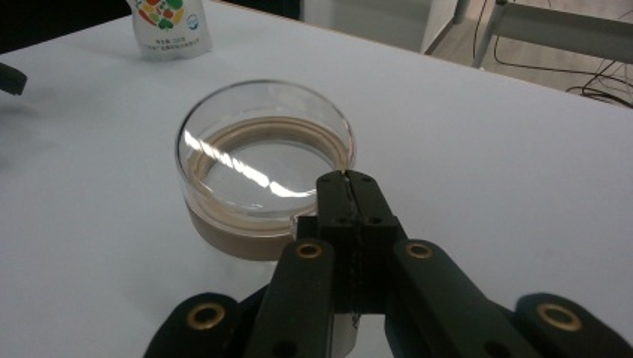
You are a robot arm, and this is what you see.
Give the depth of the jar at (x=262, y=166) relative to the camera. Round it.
The camera is 17 centimeters from the jar at (x=262, y=166).

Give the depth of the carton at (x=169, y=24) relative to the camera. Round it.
The camera is 39 centimeters from the carton at (x=169, y=24).

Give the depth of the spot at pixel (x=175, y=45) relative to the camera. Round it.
The camera is 41 centimeters from the spot at pixel (x=175, y=45).

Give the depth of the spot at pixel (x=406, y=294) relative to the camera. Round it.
The camera is 6 centimeters from the spot at pixel (x=406, y=294).

